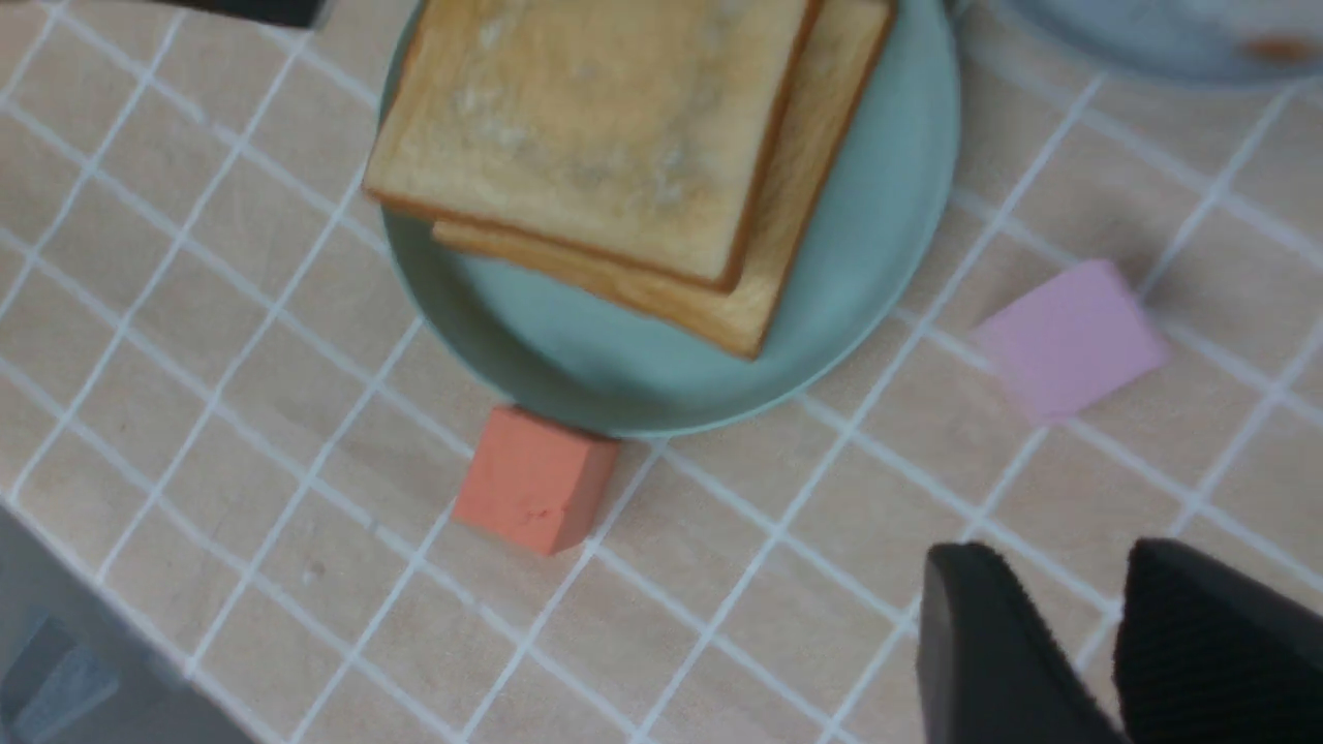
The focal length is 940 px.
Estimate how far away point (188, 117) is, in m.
0.349
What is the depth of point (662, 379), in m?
0.311
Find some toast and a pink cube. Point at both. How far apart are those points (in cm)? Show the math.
Toast: pixel (581, 125), depth ~ 27.1 cm
Pink cube: pixel (1072, 342), depth ~ 25.8 cm
Difference across the image ~ 15.0 cm
Depth difference = 27.1 - 25.8 = 1.3 cm
Total distance = sqrt(difference across the image**2 + depth difference**2) = sqrt(15.0**2 + 1.3**2) = 15.1 cm
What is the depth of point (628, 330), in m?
0.314
